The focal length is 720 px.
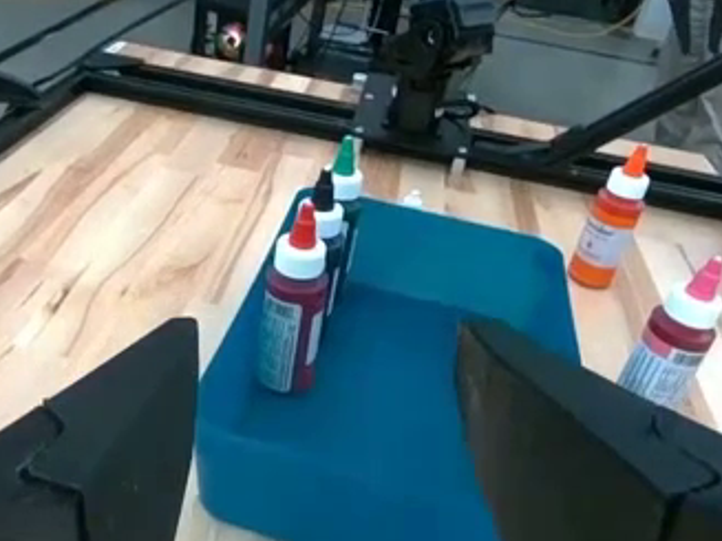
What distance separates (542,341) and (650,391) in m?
0.067

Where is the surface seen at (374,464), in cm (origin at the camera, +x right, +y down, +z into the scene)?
(0.6, 10.6, 40.3)

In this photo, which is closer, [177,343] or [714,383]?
[177,343]

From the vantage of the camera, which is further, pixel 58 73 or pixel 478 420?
pixel 58 73

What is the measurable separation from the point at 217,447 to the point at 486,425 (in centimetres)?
23.9

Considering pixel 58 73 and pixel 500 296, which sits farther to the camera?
pixel 58 73

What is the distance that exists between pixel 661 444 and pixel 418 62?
2.244 ft

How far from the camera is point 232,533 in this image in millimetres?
350

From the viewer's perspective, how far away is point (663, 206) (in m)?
0.777

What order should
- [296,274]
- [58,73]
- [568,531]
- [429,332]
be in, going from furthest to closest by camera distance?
[58,73]
[429,332]
[296,274]
[568,531]

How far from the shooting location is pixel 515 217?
695mm

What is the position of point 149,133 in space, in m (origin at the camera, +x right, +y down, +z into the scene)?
(-0.215, -0.139, 0.700)

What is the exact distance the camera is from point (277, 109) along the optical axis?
774mm

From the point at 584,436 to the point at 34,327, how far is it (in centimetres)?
42.9

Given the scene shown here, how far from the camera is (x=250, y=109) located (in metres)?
0.765

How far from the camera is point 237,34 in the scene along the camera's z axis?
2.481 metres

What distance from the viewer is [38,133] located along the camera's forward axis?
0.654 metres

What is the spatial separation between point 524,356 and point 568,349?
1.128 feet

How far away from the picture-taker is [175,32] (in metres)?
3.458

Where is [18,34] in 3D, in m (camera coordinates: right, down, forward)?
(-1.613, -1.116, 3.137)

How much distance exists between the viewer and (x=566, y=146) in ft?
2.479

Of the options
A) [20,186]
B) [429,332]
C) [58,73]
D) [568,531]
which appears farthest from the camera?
[58,73]

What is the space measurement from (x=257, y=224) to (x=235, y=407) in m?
0.228
